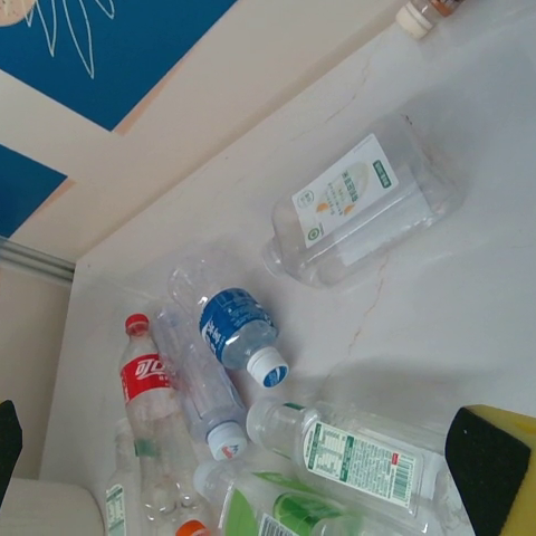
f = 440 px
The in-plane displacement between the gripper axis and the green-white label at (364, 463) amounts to 78 mm to the right and 143 mm down.
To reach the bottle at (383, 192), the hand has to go right.
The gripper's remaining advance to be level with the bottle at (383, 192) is 240 mm.
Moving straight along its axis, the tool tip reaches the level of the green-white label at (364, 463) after 107 mm.
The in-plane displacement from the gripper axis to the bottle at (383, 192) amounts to 110 mm to the right and 21 mm down.
